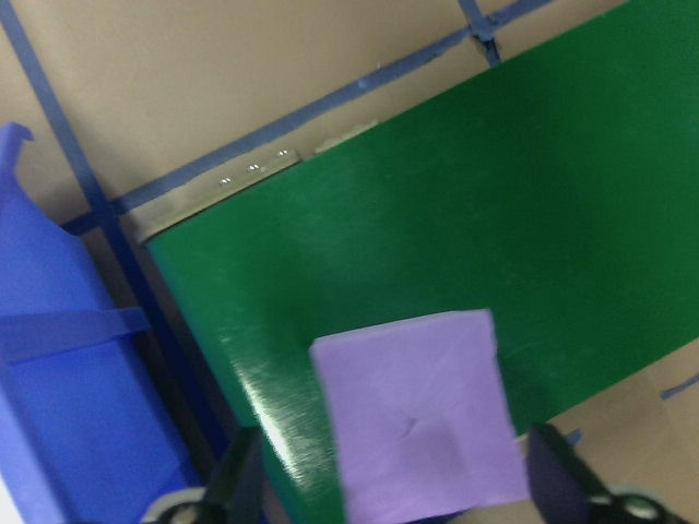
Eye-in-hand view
(1) I need to know which is nearer the camera, the spot at (x=232, y=22) or the purple block at (x=422, y=421).
Solution: The purple block at (x=422, y=421), by the look of it.
(2) From the camera's point of view, which is nearer: the spot at (x=416, y=449) or the spot at (x=387, y=60)?
Solution: The spot at (x=416, y=449), I think.
(3) Which of these two is further from the camera: the spot at (x=498, y=42), the spot at (x=634, y=175)?
Solution: The spot at (x=498, y=42), I'd say.
(4) Say the depth of the spot at (x=578, y=178).
Solution: It's about 0.222 m away.
(5) does the spot at (x=608, y=137) sit further than 0.1 m away from the lens
Solution: Yep
